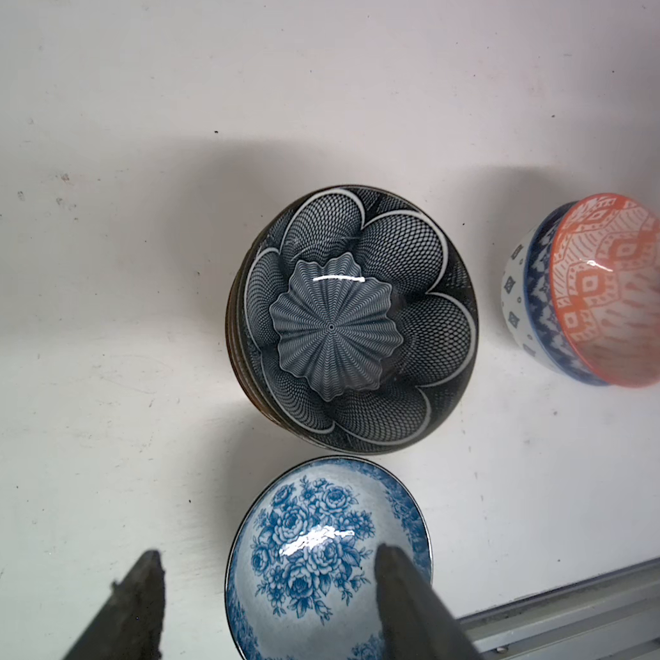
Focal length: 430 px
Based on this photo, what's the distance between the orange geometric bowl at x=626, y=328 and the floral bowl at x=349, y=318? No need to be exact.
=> roughly 22 cm
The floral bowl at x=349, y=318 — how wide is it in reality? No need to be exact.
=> roughly 11 cm
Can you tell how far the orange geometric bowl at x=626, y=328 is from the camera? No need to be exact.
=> roughly 31 cm
